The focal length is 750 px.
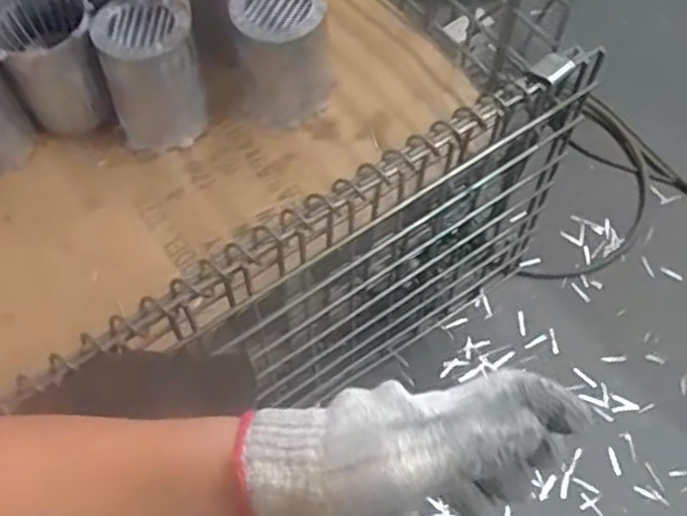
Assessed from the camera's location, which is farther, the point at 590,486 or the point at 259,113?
the point at 590,486

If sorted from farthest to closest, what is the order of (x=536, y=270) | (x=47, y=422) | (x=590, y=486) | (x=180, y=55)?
(x=536, y=270) → (x=590, y=486) → (x=180, y=55) → (x=47, y=422)

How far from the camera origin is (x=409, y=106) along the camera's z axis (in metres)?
0.787

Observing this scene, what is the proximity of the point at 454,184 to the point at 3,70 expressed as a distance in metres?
0.399

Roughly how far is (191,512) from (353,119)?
0.489 metres

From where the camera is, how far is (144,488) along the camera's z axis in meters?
0.383

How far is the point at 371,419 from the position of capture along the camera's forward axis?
0.348m

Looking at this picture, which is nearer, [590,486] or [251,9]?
[251,9]

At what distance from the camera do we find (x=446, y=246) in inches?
30.58

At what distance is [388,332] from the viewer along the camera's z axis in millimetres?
859

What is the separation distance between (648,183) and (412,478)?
0.958 metres

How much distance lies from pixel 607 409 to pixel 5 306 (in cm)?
77.3

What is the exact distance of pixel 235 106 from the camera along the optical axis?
2.420 ft

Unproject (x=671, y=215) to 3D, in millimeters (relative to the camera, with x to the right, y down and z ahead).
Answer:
(499, -65, 1145)

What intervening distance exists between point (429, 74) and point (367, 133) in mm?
103

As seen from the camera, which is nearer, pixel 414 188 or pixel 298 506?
pixel 298 506

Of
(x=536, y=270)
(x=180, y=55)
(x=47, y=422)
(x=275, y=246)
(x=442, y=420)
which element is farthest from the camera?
(x=536, y=270)

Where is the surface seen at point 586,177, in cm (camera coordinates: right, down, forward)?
(37.7, -12.5, 116.4)

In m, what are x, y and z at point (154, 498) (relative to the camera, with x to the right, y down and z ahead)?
(-0.098, 0.124, 0.383)

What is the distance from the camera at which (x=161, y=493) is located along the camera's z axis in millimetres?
382

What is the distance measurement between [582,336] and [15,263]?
2.502 feet

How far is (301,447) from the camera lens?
1.155 ft

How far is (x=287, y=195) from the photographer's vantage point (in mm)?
707
